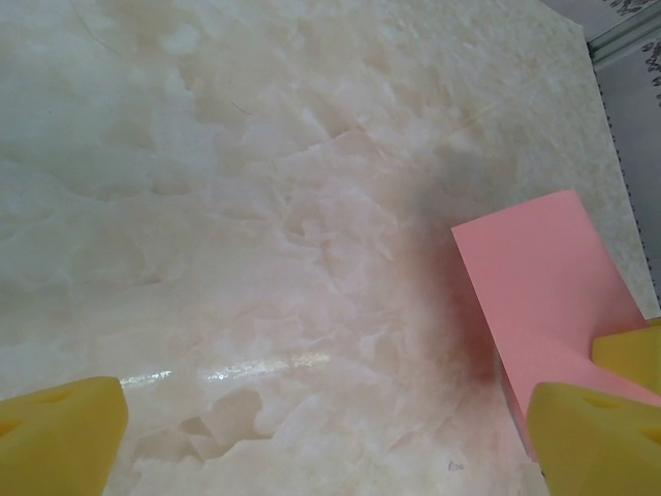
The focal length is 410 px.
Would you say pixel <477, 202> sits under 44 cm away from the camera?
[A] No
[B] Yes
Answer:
[B]
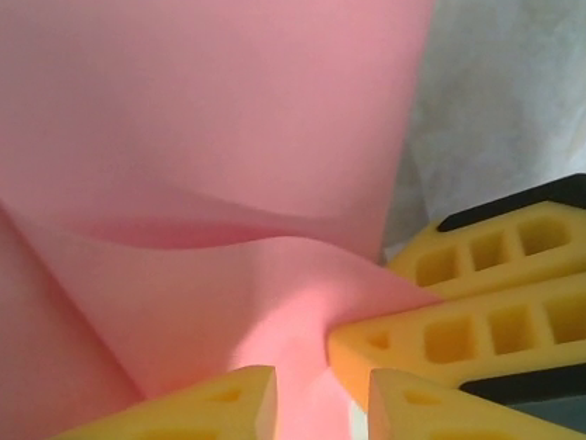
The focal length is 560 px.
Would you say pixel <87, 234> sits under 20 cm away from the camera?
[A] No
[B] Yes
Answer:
[B]
